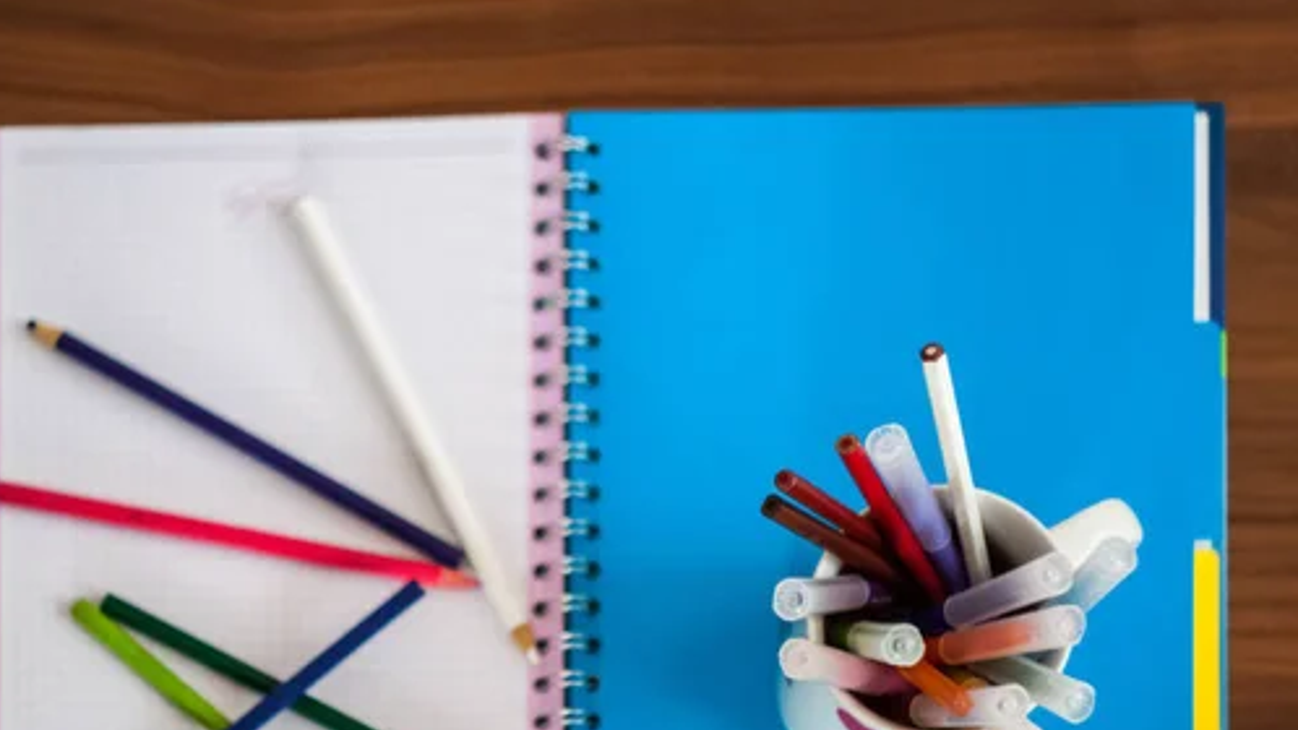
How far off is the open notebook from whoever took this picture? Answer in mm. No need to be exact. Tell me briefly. It's 751 millimeters away.
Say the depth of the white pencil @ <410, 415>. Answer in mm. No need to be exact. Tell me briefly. Its depth is about 747 millimeters.
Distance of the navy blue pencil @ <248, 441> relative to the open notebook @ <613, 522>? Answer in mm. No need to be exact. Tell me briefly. Around 131 millimeters.
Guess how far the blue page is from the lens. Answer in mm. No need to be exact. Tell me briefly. I'd estimate 747 millimeters.
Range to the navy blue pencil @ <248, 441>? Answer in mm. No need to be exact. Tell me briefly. Roughly 749 millimeters.
